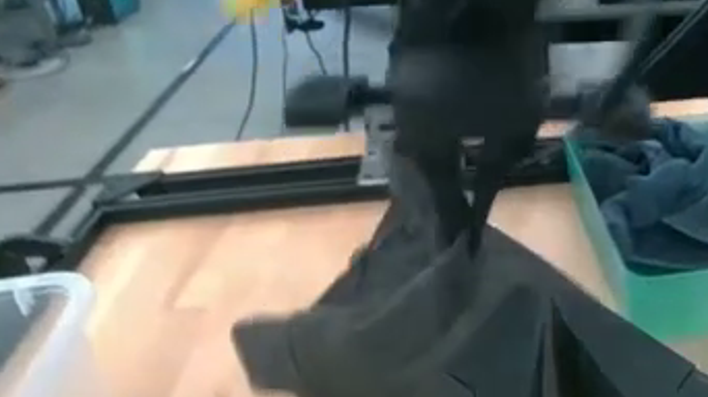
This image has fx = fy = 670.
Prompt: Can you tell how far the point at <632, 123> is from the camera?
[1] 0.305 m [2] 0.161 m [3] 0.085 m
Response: 1

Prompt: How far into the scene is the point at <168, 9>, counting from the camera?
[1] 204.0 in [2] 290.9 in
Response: 1

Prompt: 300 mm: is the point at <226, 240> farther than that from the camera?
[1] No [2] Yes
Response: 2

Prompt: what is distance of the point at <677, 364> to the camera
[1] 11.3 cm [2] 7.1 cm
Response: 2

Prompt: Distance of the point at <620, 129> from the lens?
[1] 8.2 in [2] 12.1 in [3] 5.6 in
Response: 2

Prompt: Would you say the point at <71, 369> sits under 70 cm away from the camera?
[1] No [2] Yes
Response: 2

